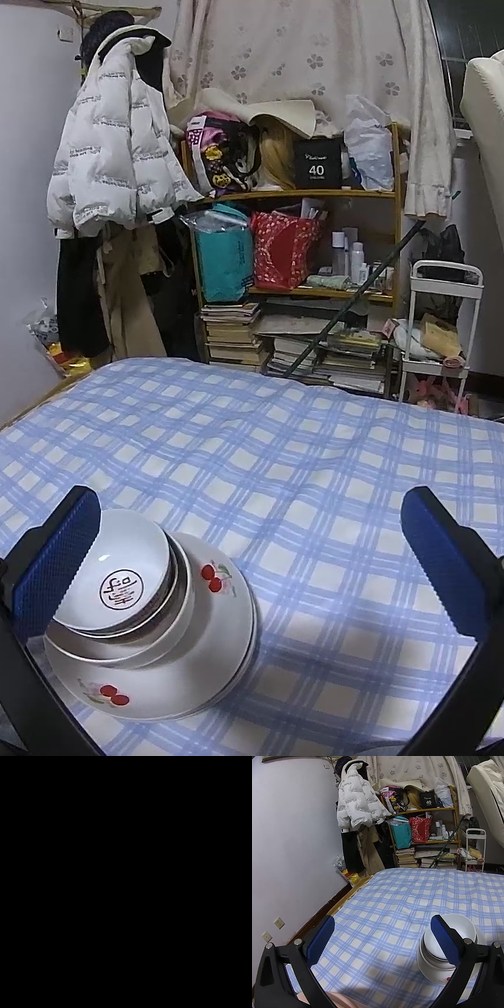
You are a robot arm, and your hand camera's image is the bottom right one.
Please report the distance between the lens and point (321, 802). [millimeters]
about 1000 millimeters
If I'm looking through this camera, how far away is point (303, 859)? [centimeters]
about 96.8 centimeters
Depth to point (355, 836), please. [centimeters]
about 109.6 centimeters
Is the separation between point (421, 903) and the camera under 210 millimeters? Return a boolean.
false
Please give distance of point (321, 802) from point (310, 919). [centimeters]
about 127.0 centimeters
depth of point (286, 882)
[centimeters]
about 84.2 centimeters
